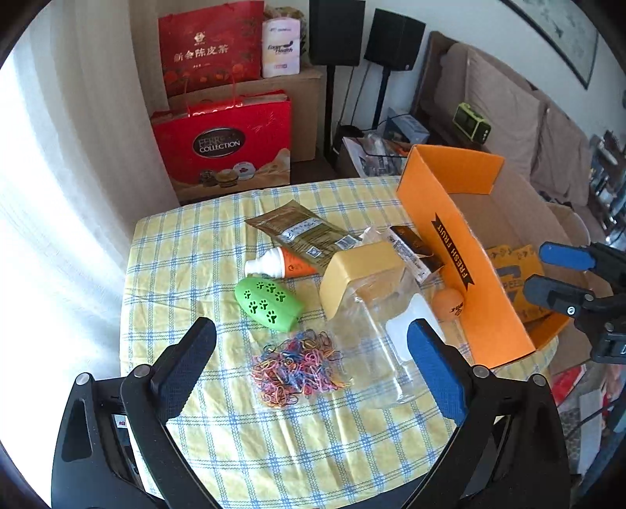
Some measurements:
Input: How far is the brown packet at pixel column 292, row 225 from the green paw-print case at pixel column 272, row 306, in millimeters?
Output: It's about 104 mm.
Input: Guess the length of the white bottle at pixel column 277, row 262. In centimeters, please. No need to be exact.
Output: About 6 cm, I think.
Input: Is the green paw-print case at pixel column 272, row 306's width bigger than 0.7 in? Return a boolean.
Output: true
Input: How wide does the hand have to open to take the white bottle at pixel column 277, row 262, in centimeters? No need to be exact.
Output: Approximately 3 cm.
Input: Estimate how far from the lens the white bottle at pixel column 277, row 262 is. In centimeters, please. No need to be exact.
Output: It's about 24 cm away.
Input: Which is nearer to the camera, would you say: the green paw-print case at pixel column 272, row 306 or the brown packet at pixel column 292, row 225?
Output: Closer: the green paw-print case
